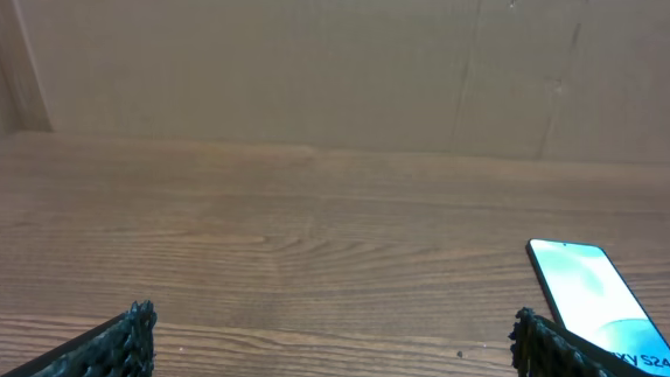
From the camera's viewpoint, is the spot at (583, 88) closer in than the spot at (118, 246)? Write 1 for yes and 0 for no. 0
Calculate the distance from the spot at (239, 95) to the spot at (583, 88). ~52.6 cm
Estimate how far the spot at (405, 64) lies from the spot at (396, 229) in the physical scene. ~27.1 cm
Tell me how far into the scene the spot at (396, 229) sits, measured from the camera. ~42.8 cm
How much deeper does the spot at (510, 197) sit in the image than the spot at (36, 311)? ~18.8 cm
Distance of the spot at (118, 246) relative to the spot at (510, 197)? ~47.2 cm
